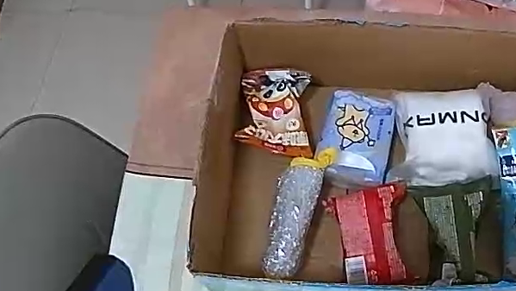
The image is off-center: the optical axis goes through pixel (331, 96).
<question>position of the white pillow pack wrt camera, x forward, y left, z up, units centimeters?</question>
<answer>(49.6, -10.4, -3.0)</answer>
